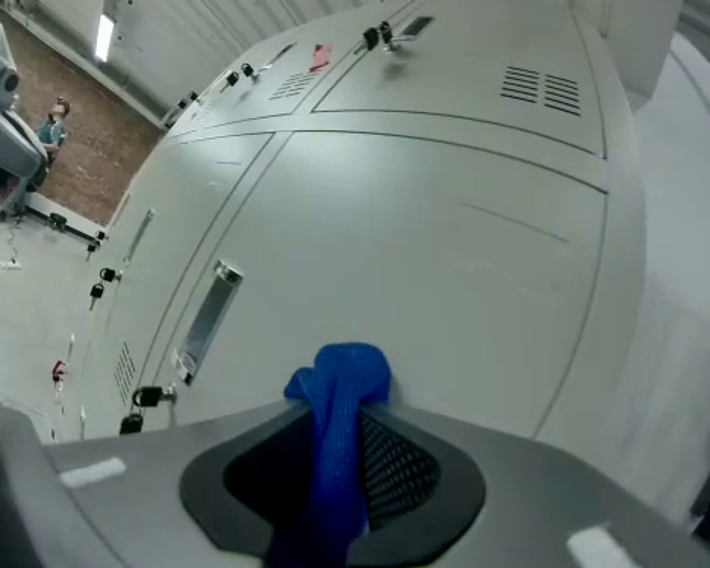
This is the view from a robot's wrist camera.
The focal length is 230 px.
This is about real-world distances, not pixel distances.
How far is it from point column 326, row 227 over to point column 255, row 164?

126 mm

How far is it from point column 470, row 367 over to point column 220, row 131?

398 mm

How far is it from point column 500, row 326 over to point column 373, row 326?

60 mm

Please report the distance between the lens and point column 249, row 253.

162 mm

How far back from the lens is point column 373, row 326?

114 mm

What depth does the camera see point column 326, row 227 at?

142 mm

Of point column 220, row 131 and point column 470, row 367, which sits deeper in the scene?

Point column 220, row 131

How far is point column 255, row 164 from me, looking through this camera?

198 mm

